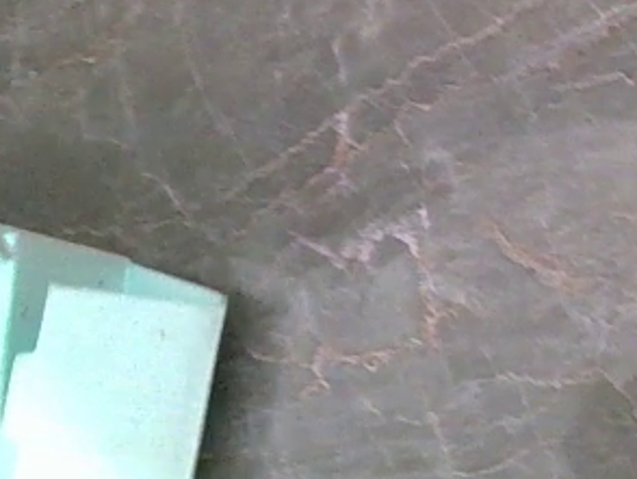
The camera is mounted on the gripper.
Prompt: Could you check which is nearer to the camera, the spot at pixel (7,170) or the paper box @ (96,399)?
Response: paper box @ (96,399)

Prompt: Can you see whether the spot at pixel (29,72) or the spot at pixel (22,285) is farther from the camera?
Response: spot at pixel (29,72)

Prompt: Is the separation between the spot at pixel (219,250) and the camera under 43 centimeters? Reply YES or NO.
Response: YES.

Prompt: Which of these two is further from the camera: the spot at pixel (421,37), the spot at pixel (139,183)?
Response: spot at pixel (139,183)

Prompt: Camera-to-spot at pixel (310,326) range (centimeters)?
Response: 21.1

